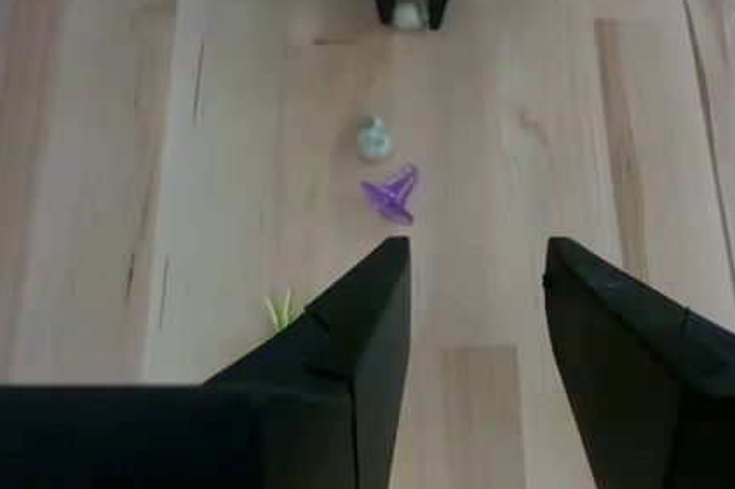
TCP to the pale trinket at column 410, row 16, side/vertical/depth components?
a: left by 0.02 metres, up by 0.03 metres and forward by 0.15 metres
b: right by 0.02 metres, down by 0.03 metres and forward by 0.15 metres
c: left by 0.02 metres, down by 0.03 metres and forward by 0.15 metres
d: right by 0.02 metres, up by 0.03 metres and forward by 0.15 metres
a: left by 0.02 metres, up by 0.03 metres and forward by 0.15 metres
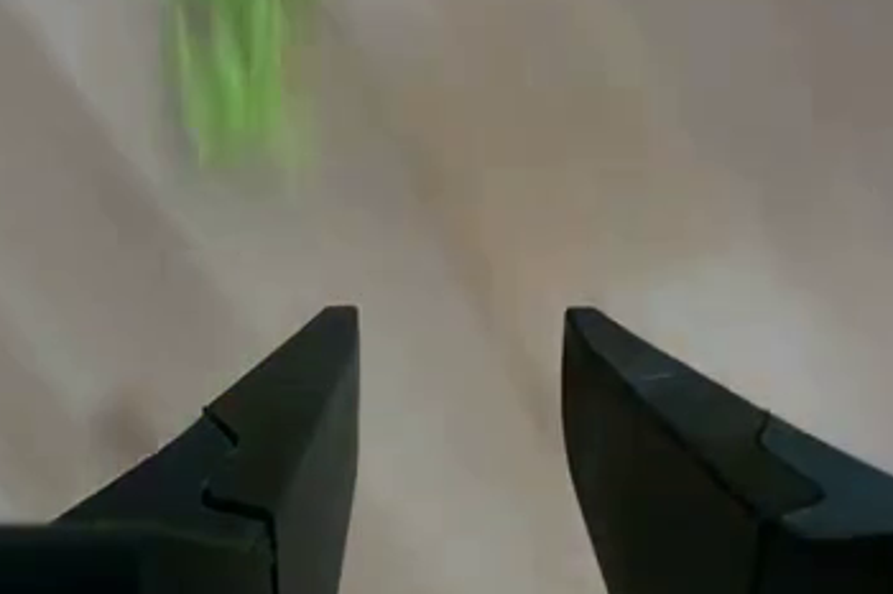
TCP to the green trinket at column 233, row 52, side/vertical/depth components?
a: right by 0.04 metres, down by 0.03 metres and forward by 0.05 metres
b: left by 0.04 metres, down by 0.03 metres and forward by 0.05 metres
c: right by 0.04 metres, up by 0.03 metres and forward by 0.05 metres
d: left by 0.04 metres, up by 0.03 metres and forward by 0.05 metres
d: left by 0.04 metres, up by 0.03 metres and forward by 0.05 metres
